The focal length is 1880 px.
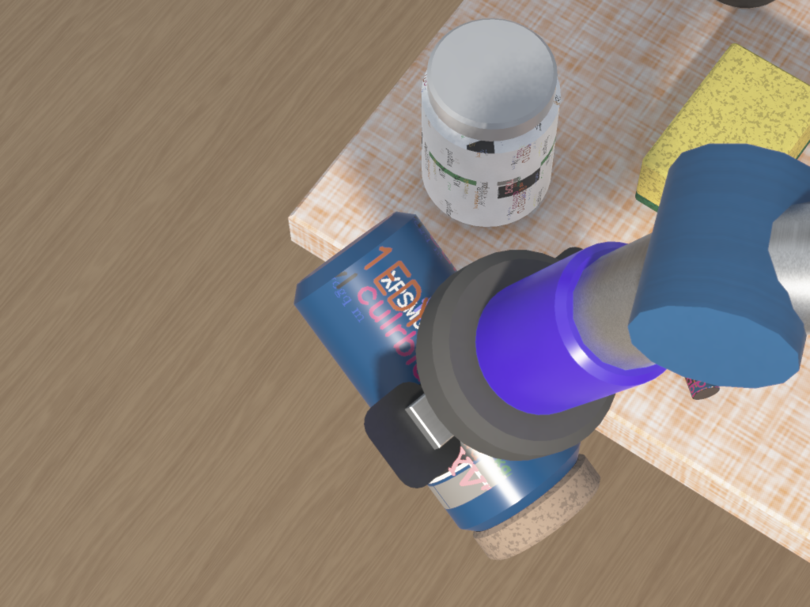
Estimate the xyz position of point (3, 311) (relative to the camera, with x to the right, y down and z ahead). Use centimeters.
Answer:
(-41.1, 0.8, 192.6)

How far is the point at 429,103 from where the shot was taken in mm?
898

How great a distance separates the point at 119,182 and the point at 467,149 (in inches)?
45.24

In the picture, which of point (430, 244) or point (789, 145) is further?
point (789, 145)

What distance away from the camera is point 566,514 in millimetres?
779

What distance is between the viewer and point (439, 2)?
208.2 centimetres

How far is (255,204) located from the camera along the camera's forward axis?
1976 millimetres

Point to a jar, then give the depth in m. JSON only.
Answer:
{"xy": [489, 122], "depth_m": 0.874}

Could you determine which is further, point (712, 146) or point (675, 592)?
point (675, 592)

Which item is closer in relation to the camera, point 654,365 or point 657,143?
point 654,365

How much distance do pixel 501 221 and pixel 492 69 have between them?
0.097m

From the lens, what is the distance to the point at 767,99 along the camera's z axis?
3.110 feet

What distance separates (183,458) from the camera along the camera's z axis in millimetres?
1856

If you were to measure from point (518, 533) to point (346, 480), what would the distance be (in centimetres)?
107.2

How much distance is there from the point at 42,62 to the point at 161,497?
0.525m

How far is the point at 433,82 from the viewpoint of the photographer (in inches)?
34.77

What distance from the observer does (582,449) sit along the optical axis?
1856 mm

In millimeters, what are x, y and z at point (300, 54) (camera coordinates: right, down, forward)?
(-113, -271, 2055)
